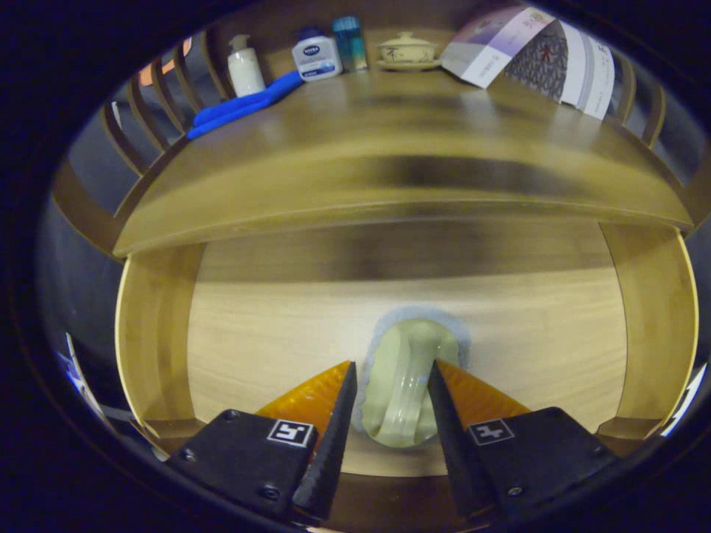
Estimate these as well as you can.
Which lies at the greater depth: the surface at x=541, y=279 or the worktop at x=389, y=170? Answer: the surface at x=541, y=279
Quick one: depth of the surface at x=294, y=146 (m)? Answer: 0.124 m
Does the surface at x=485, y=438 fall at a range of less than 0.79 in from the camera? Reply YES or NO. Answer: NO
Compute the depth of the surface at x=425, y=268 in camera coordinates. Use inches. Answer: 7.5 in
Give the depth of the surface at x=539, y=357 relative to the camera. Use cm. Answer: 13.1 cm
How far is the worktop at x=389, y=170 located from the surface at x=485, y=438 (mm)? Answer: 126 mm
